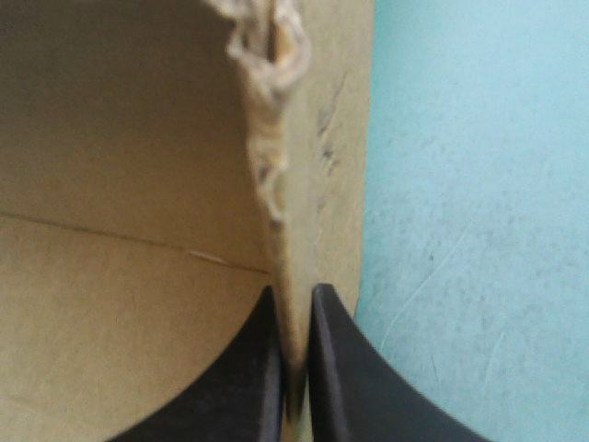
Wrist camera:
**How far off is the surface at x=449, y=374 from whoever took this picture (millimetres)?**
Maybe 216 millimetres.

**How far does the camera sit from the surface at x=467, y=139 (millimetres)?**
Approximately 271 millimetres.

**Compute the depth of the surface at x=408, y=409 in camera coordinates. Report lengths in millimetres.**
68 millimetres from the camera.

